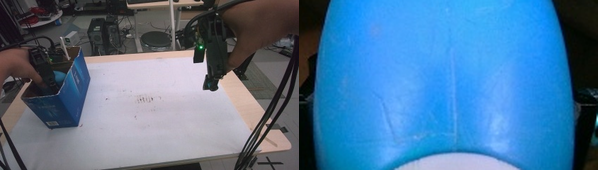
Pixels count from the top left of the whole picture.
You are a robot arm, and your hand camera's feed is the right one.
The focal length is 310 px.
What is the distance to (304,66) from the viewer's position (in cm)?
14.2

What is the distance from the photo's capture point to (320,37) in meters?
0.18

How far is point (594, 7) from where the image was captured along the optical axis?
0.09m

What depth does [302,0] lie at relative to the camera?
198 millimetres
